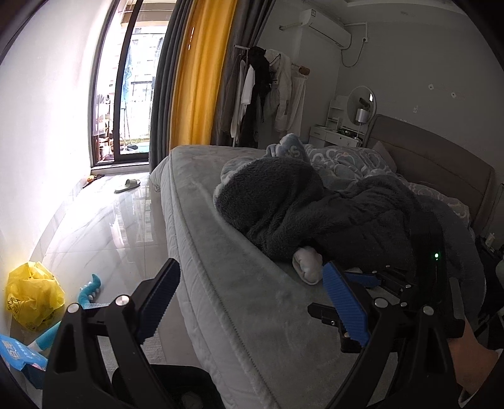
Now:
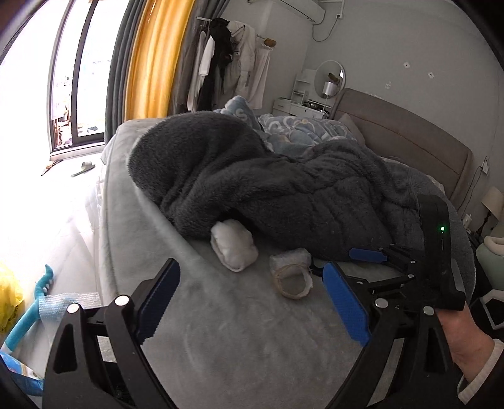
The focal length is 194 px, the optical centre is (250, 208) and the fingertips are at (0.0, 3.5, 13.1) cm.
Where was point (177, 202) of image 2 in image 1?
[266, 232]
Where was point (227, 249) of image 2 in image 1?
[308, 268]
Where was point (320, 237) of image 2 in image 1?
[369, 259]
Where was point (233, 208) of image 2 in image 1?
[312, 238]
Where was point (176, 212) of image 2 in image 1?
[266, 239]
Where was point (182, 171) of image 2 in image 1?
[272, 208]
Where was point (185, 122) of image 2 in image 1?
[271, 167]
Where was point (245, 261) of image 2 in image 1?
[319, 276]
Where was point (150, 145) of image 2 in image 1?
[243, 184]
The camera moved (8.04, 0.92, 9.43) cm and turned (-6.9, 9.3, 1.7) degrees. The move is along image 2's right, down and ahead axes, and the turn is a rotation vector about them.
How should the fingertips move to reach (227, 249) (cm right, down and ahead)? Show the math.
In image 1: (308, 268)
Lens distortion: too large to triangulate
Depth ≈ 24.4 cm
Right of the camera = (x - centre x) · depth / focal length = (227 - 250) · 24.4 / 194 = -2.9 cm
Down from the camera = (y - centre y) · depth / focal length = (249 - 208) · 24.4 / 194 = 5.2 cm
From the fingertips = (right, down, depth) - fingertips = (-2.9, 5.2, 24.4) - (0.0, 3.5, 13.1) = (-2.9, 1.7, 11.3) cm
Between the fingers? no
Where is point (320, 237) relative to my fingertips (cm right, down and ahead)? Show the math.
In image 1: (369, 259)
Lens distortion: too large to triangulate
Depth ≈ 29.8 cm
Right of the camera ≈ 11.3 cm
Down from the camera ≈ 4.7 cm
From the fingertips = (right, down, depth) - fingertips = (11.3, 4.7, 29.8) - (0.0, 3.5, 13.1) = (11.3, 1.2, 16.7) cm
Between the fingers? no
